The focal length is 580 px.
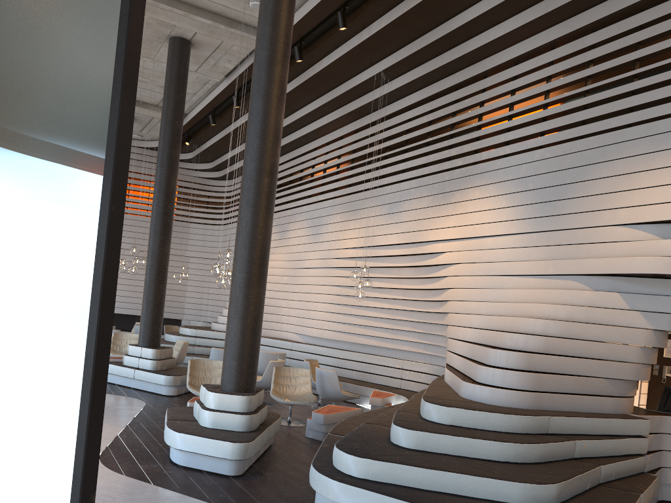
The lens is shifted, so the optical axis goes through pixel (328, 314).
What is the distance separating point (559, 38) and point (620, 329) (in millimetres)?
3670

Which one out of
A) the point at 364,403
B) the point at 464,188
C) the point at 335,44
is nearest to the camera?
the point at 464,188

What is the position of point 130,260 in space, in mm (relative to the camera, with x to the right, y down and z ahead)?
(-6061, -1617, 17620)

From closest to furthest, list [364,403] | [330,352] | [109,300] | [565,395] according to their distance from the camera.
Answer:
[109,300] → [565,395] → [364,403] → [330,352]

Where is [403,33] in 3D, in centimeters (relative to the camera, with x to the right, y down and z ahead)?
(108, -408, 840)

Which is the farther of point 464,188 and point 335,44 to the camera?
point 335,44

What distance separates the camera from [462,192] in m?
8.35

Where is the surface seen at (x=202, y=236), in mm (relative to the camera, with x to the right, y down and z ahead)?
(-3921, -2405, 17983)

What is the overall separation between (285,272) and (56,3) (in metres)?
12.0

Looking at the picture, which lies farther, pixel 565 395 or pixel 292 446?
pixel 292 446

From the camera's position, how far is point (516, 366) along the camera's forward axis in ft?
18.8

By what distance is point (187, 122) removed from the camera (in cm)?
1434

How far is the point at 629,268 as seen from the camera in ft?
19.3

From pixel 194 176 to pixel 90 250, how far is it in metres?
17.7

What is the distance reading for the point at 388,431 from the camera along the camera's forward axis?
554cm

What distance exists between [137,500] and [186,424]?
1.34 meters

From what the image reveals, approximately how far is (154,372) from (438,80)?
21.3 feet

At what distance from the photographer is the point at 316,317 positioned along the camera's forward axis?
39.3ft

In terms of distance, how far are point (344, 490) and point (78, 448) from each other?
329cm

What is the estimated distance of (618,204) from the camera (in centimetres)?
618

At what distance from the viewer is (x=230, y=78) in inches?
450

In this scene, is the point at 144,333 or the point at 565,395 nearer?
the point at 565,395

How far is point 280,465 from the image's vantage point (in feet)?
19.7
